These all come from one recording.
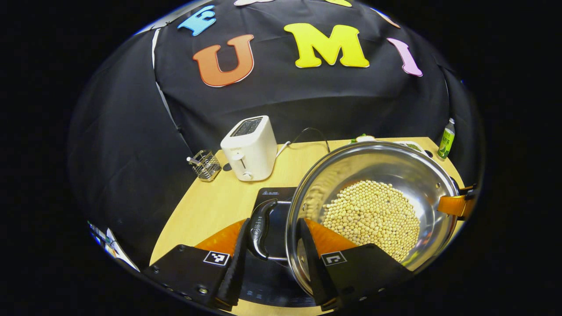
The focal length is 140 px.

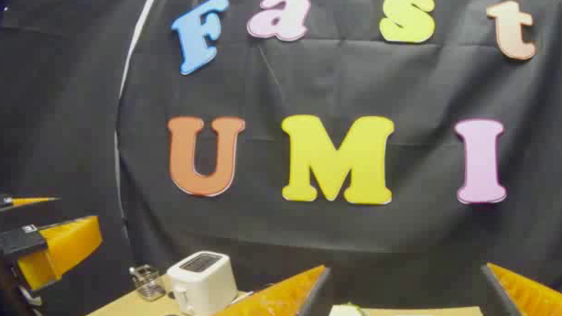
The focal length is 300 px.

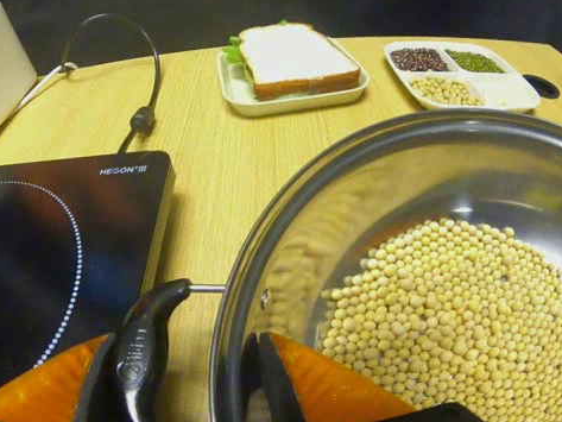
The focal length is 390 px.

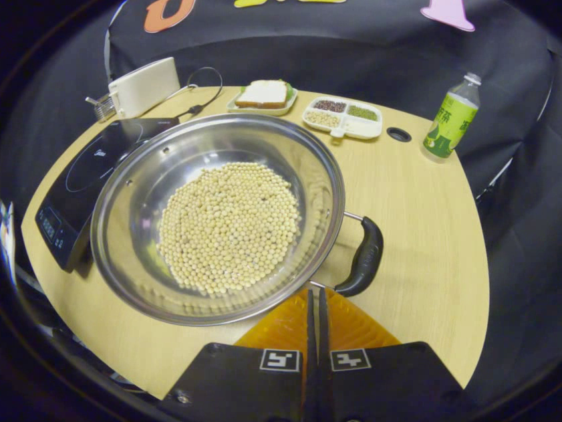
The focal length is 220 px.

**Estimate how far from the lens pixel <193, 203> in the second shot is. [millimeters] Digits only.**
1042

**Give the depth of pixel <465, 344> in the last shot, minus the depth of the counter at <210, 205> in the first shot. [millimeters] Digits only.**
-227

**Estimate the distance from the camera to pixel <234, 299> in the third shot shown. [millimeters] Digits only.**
137

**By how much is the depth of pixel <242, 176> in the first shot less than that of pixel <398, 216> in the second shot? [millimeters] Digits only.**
452

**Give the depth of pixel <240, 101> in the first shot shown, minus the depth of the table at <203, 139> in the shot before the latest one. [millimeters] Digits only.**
221

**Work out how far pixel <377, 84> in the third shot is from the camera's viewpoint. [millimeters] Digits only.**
359

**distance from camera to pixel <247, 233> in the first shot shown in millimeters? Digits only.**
111

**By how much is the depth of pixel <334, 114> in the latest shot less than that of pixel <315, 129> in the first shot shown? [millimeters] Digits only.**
183

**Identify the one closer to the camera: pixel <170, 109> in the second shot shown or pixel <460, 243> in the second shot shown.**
pixel <460, 243> in the second shot shown

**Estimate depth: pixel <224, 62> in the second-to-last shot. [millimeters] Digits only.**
390

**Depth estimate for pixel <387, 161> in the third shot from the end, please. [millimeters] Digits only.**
873

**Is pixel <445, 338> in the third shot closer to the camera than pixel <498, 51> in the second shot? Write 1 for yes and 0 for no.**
1

